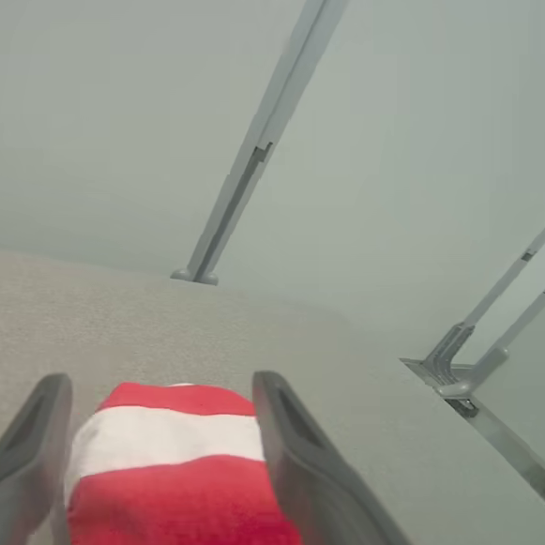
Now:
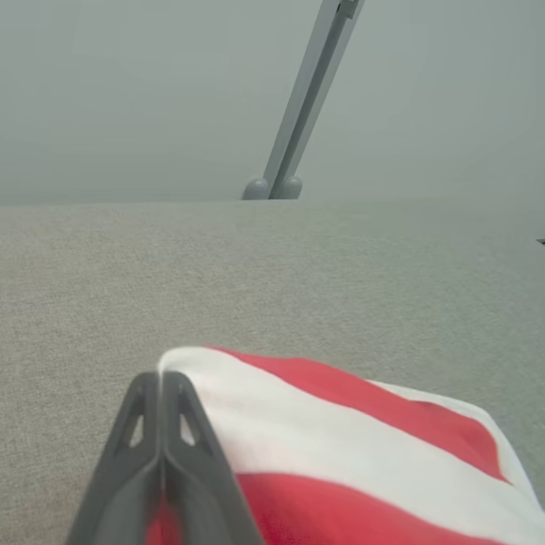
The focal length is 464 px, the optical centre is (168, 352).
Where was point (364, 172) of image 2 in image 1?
[271, 279]
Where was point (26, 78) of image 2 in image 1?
[2, 154]
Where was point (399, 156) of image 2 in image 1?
[300, 271]
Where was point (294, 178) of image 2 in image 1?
[212, 273]
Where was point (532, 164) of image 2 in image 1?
[408, 296]
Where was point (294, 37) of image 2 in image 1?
[220, 166]
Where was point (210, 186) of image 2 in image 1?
[142, 267]
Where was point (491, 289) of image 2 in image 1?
[327, 364]
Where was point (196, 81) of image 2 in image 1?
[140, 183]
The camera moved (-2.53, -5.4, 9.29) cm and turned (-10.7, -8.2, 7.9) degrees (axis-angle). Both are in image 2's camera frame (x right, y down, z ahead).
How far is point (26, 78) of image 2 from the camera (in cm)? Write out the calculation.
Same point in image 1: (2, 154)
Lens distortion: small
Without the rotation = (2, 154) rotated by (10.7, 8.2, -7.9) degrees = (29, 77)
Parallax in x = 29 - 26 = 3 px, too small to triangulate
Estimated depth ~ 51.7 cm
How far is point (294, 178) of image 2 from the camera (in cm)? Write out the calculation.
Same point in image 1: (212, 273)
Lens distortion: small
Without the rotation = (212, 273) rotated by (10.7, 8.2, -7.9) degrees = (266, 166)
Parallax in x = 266 - 294 = -28 px
Pixels from centre = 266 - 168 = 98 px
Depth = (focal length * move right - pixels from centre * move ahead) / parallax = (464 * (-2.53) - 98 * 9.29) / (-28) = (-1173.92 - 910.42) / (-28) = -2084.34 / (-28) = 74.4 cm
